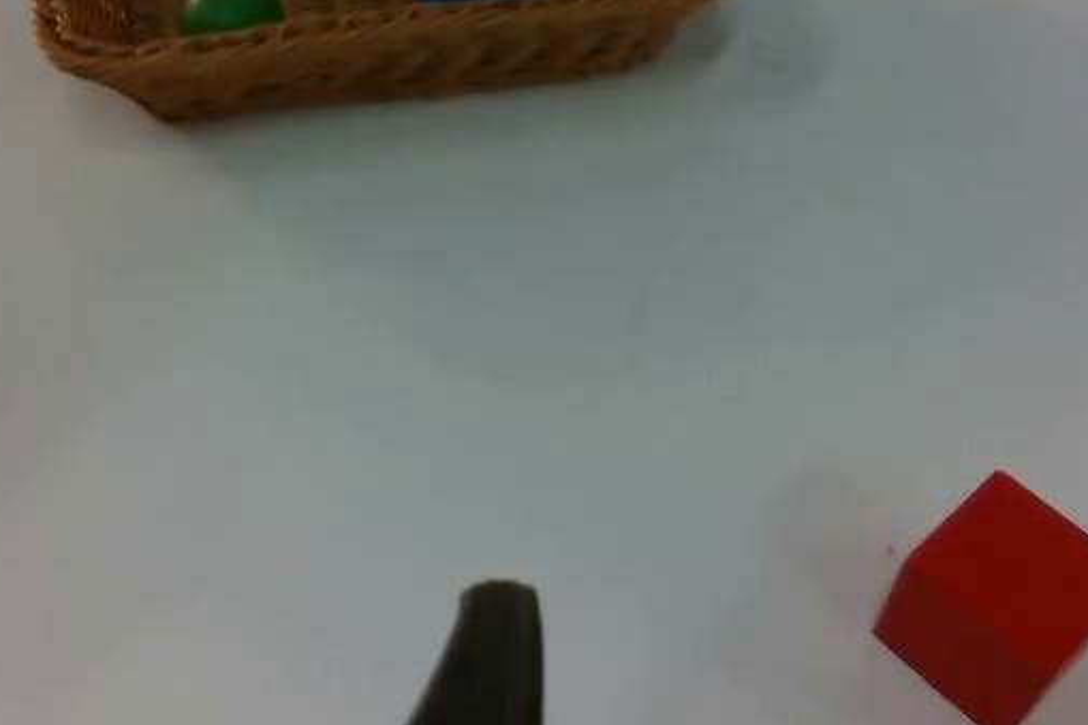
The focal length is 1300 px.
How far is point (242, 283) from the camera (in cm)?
51.4
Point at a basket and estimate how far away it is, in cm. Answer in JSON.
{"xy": [420, 52], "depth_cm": 54.4}
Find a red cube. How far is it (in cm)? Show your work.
Location: (1005, 608)
Endpoints: (928, 682), (1067, 519)
Apparent size = √((1067 - 928)² + (682 - 519)²) = 214 px
True size ≈ 6.5 cm
Depth = focal length × true size / apparent size = 1300 × 6.5 / 214 = 39.5 cm
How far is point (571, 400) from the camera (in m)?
0.48
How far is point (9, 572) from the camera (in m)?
0.43
